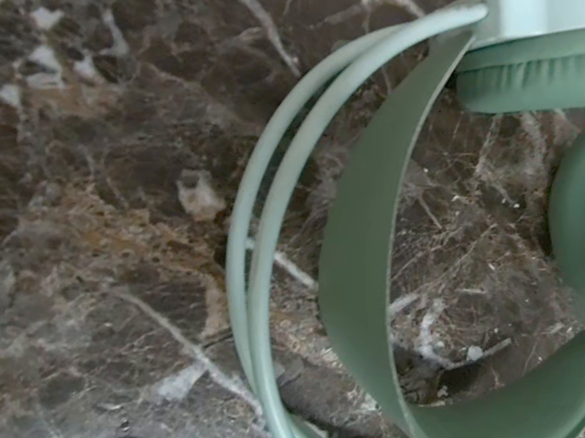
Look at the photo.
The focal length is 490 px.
(1) Looking at this photo, what's the depth of the surface at (174, 402)?
A: 17cm
B: 4cm
C: 8cm
Solution: A
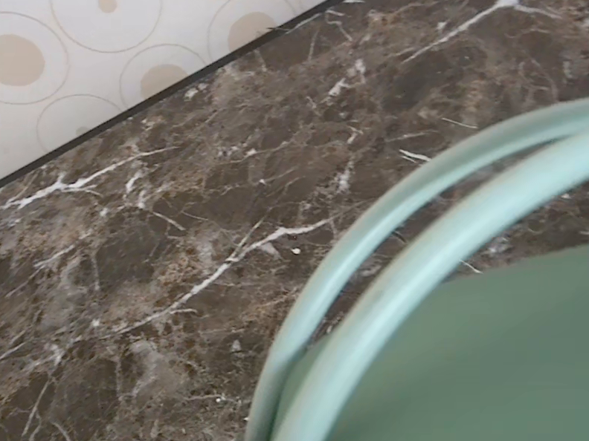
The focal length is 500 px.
(2) Looking at this photo, what's the depth of the surface at (159, 387)?
A: 96cm
B: 39cm
C: 149cm
D: 61cm
Solution: B
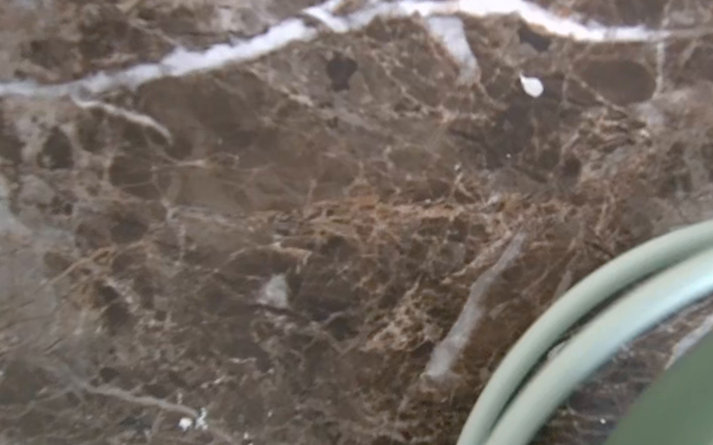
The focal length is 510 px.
(3) Looking at this photo, what's the depth of the surface at (115, 331)?
A: 15cm
B: 29cm
Solution: A
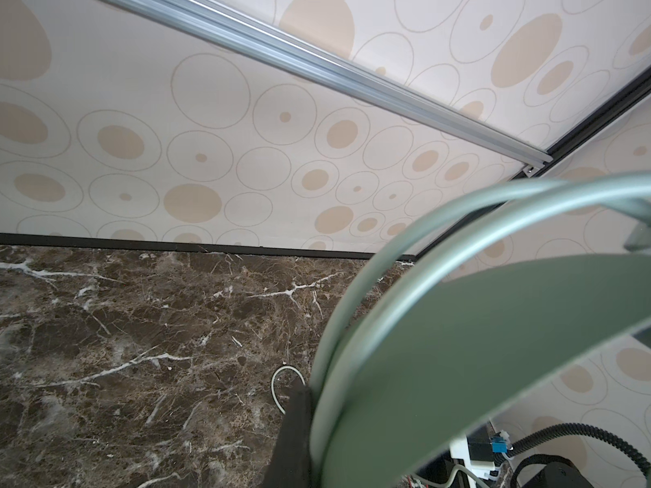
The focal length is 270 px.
(4) Looking at this photo, what's the depth of the surface at (114, 416)?
A: 69cm
B: 39cm
C: 22cm
D: 121cm
Solution: B
